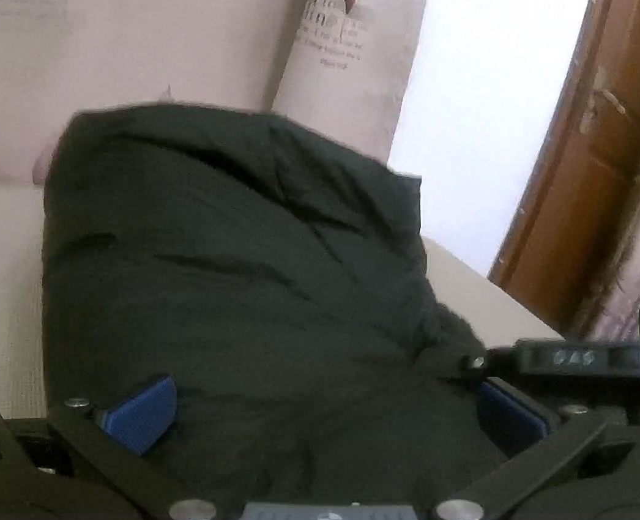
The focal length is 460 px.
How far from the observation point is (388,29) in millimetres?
621

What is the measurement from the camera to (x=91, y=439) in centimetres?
7.6

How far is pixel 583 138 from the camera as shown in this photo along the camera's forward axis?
0.96 metres

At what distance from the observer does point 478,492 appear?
0.208 feet

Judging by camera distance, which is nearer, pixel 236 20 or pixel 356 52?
pixel 236 20

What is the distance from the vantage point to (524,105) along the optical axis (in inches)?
33.47

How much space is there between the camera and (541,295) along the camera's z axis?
1.20m

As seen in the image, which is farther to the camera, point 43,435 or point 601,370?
point 601,370

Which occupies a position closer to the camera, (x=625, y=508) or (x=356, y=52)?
(x=625, y=508)

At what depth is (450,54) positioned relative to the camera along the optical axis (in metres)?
0.72

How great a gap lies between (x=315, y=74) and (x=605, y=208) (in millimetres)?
1026

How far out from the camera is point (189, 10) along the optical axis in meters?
0.50

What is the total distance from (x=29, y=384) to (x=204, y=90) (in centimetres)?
46.0

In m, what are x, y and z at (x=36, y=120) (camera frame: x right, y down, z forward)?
(-0.355, -0.177, 0.471)

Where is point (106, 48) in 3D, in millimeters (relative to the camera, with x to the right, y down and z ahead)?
(-265, -264, 476)

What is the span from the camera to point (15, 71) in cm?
41.9

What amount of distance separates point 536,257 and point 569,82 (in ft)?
1.50

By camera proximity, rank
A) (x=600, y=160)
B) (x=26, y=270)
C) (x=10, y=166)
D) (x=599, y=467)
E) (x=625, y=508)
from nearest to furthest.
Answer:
(x=625, y=508) → (x=599, y=467) → (x=26, y=270) → (x=10, y=166) → (x=600, y=160)

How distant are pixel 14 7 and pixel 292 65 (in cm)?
36.8

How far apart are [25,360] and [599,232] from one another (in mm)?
1413

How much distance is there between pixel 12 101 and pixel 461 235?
33.95 inches

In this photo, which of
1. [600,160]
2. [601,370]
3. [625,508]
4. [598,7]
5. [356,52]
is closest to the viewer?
[625,508]

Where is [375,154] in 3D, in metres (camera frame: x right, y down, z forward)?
(0.092, -0.176, 0.742)
